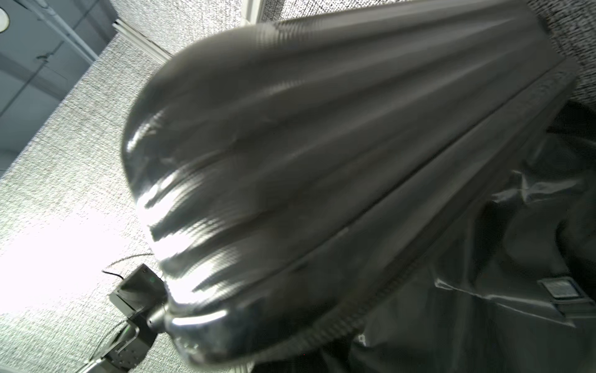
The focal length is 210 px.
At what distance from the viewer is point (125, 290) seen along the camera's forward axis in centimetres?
36.7

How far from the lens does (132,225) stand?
79.4 centimetres

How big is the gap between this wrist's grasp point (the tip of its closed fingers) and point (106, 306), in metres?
1.023

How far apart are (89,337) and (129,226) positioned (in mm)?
378

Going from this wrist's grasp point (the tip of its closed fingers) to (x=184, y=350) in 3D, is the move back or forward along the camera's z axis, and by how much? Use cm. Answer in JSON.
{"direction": "back", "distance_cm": 1.8}

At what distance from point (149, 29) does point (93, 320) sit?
1003 millimetres

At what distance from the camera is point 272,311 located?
83 millimetres

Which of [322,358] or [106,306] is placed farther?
[106,306]

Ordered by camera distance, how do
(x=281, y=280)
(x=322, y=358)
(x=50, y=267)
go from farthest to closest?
(x=50, y=267) → (x=281, y=280) → (x=322, y=358)

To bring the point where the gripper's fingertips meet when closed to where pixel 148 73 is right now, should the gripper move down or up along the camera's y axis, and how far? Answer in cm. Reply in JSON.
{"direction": "up", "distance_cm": 45.0}

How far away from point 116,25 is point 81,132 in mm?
404

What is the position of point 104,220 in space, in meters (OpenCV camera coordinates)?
(-0.691, 0.137, 0.771)

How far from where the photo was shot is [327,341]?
81mm

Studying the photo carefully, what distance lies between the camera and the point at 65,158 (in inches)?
29.54

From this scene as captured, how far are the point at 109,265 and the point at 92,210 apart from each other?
0.199m

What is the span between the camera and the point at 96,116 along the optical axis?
0.781m

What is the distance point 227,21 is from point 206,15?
70mm

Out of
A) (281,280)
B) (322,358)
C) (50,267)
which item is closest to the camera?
(322,358)

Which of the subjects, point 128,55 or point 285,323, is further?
point 128,55

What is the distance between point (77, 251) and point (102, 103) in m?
0.512

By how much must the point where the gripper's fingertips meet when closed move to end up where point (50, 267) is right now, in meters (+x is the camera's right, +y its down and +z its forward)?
(-0.836, 0.229, 0.628)

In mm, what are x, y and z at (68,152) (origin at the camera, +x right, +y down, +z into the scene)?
(-805, -96, 753)

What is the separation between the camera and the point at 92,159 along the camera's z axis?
0.772 metres

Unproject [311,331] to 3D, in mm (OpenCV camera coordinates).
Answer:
(7, 45, 67)

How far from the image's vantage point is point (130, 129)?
8.1cm

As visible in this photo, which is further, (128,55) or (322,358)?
(128,55)

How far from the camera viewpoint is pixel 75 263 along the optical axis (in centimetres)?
74.3
